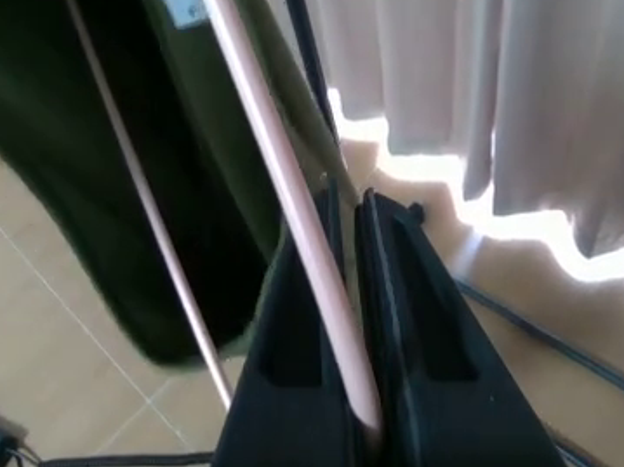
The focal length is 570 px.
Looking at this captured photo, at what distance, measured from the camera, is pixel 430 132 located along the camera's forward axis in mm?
1104

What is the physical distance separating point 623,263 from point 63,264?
49.24 inches

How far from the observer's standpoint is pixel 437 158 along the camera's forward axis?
1173mm

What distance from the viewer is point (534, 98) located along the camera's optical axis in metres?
0.865

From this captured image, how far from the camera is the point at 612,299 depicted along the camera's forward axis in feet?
3.420

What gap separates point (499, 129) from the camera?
969mm

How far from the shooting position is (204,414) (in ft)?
3.671

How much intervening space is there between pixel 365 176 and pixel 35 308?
850mm

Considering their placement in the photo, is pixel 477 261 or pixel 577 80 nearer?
pixel 577 80

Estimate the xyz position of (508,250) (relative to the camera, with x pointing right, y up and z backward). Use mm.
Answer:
(394, -36, -1136)

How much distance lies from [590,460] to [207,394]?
27.60 inches

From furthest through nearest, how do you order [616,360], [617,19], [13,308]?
[13,308] > [616,360] > [617,19]

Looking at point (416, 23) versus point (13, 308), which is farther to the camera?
point (13, 308)

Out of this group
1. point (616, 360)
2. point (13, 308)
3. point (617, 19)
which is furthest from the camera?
point (13, 308)

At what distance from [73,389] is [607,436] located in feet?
3.443

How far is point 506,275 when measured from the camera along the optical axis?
111.2 centimetres

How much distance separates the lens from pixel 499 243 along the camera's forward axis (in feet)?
3.770

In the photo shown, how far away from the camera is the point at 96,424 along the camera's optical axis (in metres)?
1.173

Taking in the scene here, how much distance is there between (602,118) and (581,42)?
139 millimetres

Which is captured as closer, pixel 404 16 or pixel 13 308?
pixel 404 16

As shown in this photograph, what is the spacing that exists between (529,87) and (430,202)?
41.6cm

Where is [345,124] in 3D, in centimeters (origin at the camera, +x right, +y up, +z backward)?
(7.8, 25.3, -132.0)

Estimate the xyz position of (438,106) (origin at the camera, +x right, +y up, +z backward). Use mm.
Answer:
(229, 227, -1019)
